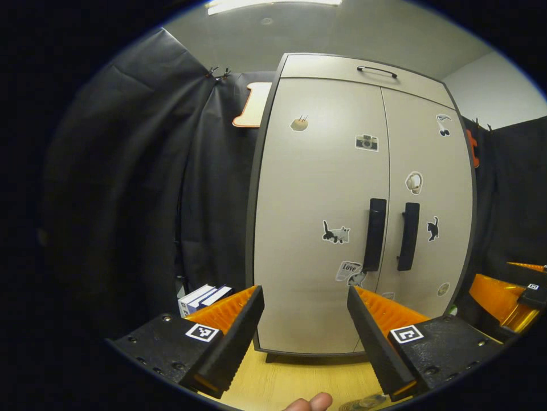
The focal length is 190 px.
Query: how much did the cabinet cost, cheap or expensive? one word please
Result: unknown
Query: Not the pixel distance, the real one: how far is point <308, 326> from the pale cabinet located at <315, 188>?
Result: 12.9 in
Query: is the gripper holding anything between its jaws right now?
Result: no, nothing between them
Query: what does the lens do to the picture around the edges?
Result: fisheye warping with dark corners
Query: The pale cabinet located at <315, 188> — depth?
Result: 12.3 in
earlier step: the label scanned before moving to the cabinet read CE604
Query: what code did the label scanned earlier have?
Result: the label scanned earlier read CE604.
